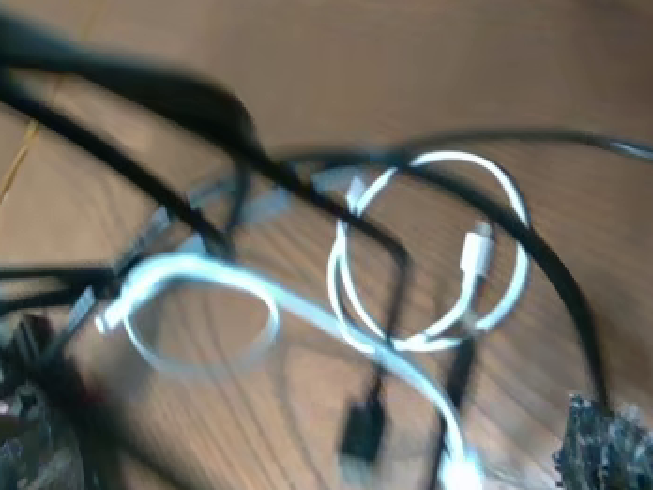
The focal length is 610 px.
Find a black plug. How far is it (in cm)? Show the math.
Location: (361, 440)
Opposite edges: (351, 481), (372, 397)
Apparent size = √((372 - 351)² + (481 - 397)²) = 87 px
Real size ≈ 4.0 cm
Distance from the camera = focal length · real size / apparent size = 610 · 4.0 / 87 = 28.0 cm
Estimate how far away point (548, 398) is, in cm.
22.8
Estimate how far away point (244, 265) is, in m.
0.40
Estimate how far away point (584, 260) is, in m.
0.23
